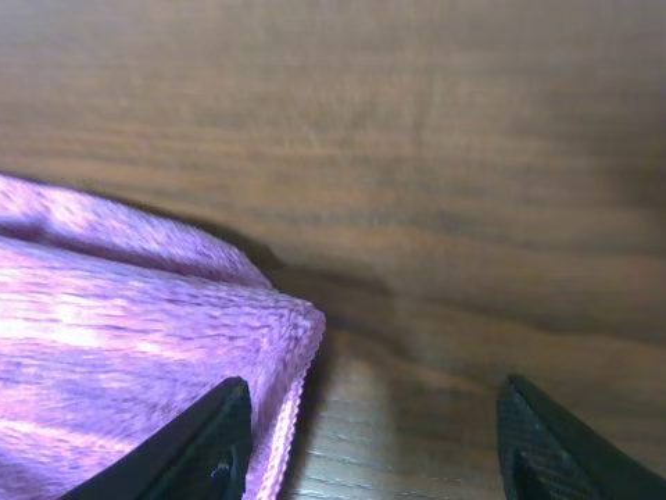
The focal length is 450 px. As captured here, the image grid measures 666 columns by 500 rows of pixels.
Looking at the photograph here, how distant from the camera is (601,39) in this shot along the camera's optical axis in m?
0.158

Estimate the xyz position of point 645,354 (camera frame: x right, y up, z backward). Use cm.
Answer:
(9.1, -3.0, -12.3)

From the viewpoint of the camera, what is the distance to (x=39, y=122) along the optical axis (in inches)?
8.54

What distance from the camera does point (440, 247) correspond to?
0.149 m

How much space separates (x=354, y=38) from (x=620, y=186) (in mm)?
119

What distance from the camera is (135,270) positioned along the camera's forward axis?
0.512 feet

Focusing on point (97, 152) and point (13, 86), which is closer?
point (97, 152)

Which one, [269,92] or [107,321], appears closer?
[107,321]

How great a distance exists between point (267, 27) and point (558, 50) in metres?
0.123

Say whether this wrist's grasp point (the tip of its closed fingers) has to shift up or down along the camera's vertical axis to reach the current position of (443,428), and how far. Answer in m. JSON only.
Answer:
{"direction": "down", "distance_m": 0.019}

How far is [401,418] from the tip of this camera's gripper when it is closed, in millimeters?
46

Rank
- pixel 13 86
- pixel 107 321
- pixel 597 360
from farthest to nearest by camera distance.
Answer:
pixel 13 86, pixel 107 321, pixel 597 360

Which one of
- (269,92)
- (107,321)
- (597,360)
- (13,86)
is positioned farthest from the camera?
(13,86)

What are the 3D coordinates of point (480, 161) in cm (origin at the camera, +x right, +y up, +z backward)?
(5.2, 3.1, -15.5)

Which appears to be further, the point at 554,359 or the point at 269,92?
the point at 269,92

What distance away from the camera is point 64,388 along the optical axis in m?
0.159

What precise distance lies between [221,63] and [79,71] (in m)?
0.074

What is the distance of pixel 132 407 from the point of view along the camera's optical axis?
0.150 meters

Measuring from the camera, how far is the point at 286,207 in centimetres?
16.9

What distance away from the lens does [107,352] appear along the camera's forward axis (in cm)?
15.8

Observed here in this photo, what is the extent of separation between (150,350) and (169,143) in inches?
3.47

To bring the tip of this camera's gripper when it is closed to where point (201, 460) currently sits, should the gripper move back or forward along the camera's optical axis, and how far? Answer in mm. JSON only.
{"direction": "back", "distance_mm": 18}

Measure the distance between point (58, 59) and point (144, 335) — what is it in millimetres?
161

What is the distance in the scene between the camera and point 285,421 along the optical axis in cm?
13.3

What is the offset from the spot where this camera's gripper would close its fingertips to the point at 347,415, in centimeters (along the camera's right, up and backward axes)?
(-0.3, -1.7, -4.5)

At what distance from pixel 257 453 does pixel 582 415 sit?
94mm

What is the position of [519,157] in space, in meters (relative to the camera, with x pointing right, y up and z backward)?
(0.065, 0.032, -0.152)
